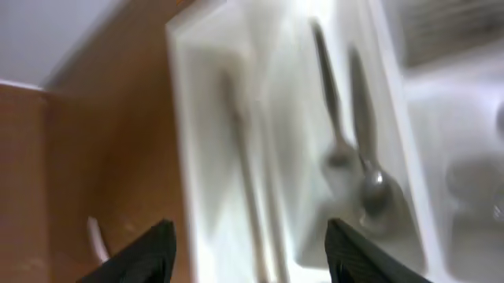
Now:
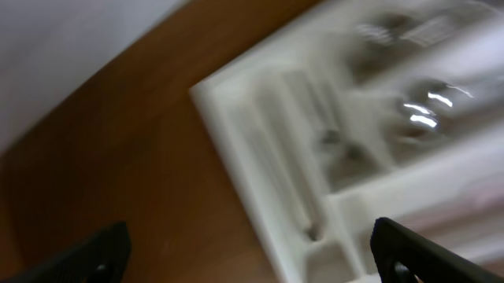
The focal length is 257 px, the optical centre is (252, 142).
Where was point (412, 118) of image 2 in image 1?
out of view
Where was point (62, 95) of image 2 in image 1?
[85, 27]
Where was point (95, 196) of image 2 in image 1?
[92, 143]
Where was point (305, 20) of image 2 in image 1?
out of view
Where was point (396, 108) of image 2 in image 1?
out of view
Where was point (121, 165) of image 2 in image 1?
[114, 117]
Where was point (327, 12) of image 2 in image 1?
out of view
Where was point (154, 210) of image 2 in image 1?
[129, 178]
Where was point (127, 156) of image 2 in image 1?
[119, 108]
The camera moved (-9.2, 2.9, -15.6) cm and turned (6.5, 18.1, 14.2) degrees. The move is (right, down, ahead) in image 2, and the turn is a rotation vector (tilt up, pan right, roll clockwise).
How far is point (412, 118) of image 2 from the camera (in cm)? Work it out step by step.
In image 1: out of view, so can't triangulate
Estimated depth ≈ 32.5 cm
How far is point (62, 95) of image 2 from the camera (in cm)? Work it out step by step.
In image 1: (85, 27)
Lens distortion: small
Without the rotation = (85, 27) rotated by (-6.5, -18.1, -14.2) degrees = (-85, 96)
Parallax in x = -85 - 62 = -147 px
Pixels from centre = -85 - 252 = -337 px
Depth = (focal length × move right - pixels from centre × move ahead) / parallax = (257 × (-9.2) - (-337) × (-15.6)) / (-147) = (-2364.4 - 5257.2) / (-147) = -7621.6 / (-147) = 51.8 cm
